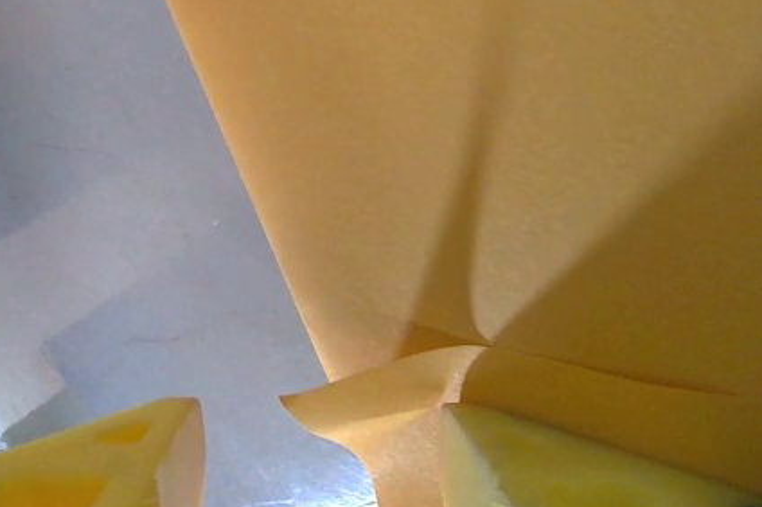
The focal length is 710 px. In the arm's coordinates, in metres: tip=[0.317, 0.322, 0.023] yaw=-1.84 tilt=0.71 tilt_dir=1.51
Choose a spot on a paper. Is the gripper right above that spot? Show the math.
Paper: at (558, 20)
Where the gripper would land: (336, 425)
Gap right in the picture ≈ 0.017 m
Gap up in the picture ≈ 0.059 m
Picture right, in the arm's axes = (cos(yaw), sin(yaw)) = (cos(-1.84), sin(-1.84)) = (-0.266, -0.964)
Picture up, in the arm's axes = (-sin(yaw), cos(yaw)) = (0.964, -0.266)
Move = gap right · picture right + gap up · picture up = 0.017 · (-0.266, -0.964) + 0.059 · (0.964, -0.266) = (0.052, -0.032) m
Goal = tip + move = (0.317, 0.322) + (0.052, -0.032) = (0.369, 0.290) m
Length of the move = √(0.052² + (-0.032)²) = 0.061 m
Lined up (within 0.02 m)? 0.061 ≥ 0.02, so no
